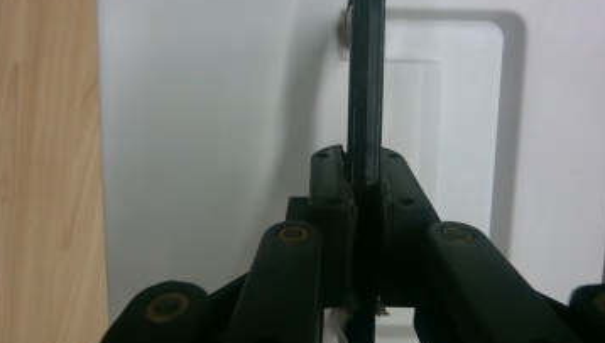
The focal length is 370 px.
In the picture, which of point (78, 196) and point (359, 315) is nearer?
point (359, 315)

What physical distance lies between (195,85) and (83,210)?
19.5cm

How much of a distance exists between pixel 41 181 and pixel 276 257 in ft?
1.031

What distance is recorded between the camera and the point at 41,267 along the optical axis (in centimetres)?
31.0

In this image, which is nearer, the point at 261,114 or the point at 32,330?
the point at 261,114

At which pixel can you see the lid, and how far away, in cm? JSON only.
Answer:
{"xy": [215, 107], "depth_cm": 17.8}

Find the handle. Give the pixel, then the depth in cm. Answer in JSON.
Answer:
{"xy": [365, 81], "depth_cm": 8.4}

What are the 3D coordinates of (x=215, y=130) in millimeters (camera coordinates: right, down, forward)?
(-42, -20, 180)

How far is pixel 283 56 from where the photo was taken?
6.88 inches

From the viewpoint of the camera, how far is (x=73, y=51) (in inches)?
11.62

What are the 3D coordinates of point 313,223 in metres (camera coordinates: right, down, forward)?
(0.002, 0.011, 0.078)

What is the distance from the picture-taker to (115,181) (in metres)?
0.184

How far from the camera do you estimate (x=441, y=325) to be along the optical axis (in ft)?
0.212

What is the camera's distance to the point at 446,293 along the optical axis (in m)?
0.061

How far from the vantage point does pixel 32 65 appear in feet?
0.974

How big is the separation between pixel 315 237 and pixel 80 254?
0.304 m

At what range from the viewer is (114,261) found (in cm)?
19.1

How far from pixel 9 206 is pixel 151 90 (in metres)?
0.222
